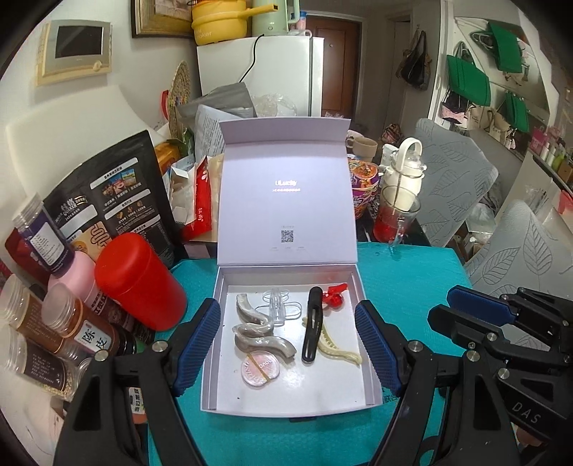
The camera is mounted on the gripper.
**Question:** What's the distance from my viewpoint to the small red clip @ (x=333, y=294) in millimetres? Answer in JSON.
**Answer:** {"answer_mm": 341}

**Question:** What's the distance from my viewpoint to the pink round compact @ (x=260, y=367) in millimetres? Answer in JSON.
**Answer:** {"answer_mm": 272}

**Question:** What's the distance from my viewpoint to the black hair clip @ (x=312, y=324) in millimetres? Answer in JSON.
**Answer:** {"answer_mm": 294}

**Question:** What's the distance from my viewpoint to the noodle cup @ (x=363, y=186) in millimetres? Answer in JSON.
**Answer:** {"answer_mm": 423}

